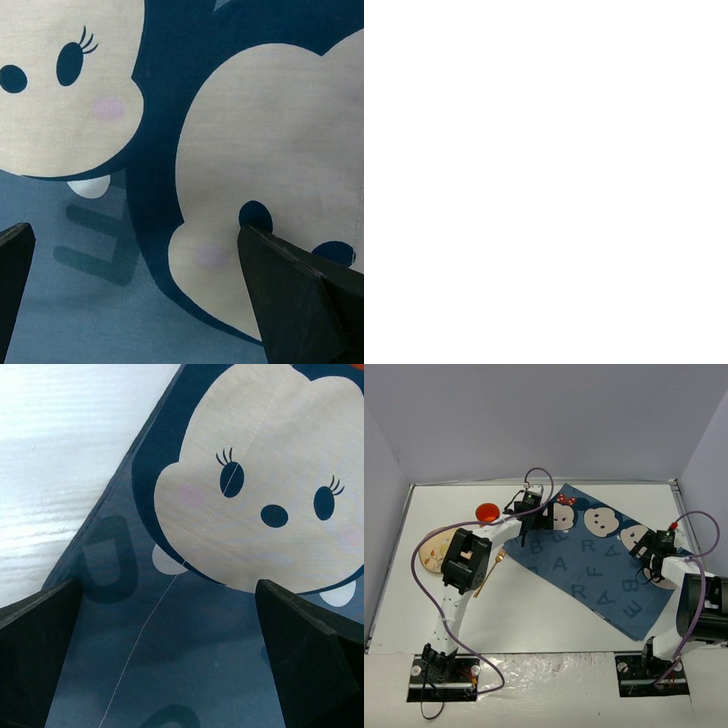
- What's the depth to the cloth near column 75, row 323?
[1] 180 millimetres
[2] 105 millimetres
- 1
- How far does the cloth near column 75, row 323 sit to either side of the jaws?
[1] 30 millimetres to the left
[2] 30 millimetres to the right
- 1
